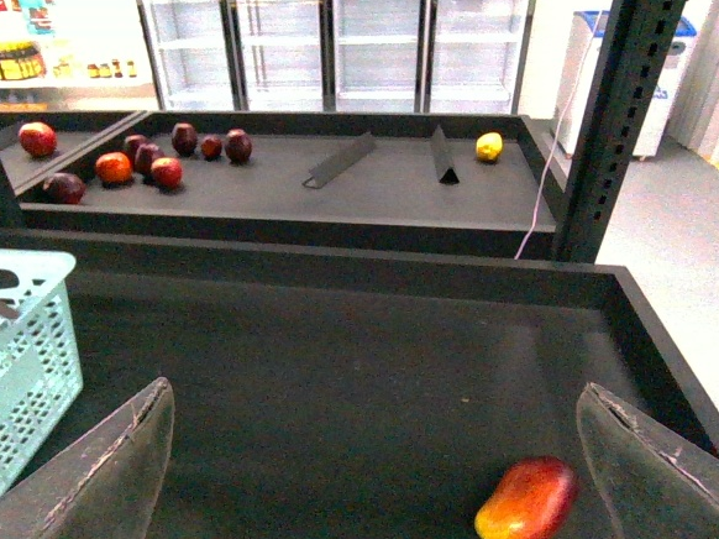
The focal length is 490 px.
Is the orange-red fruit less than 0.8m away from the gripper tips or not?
Yes.
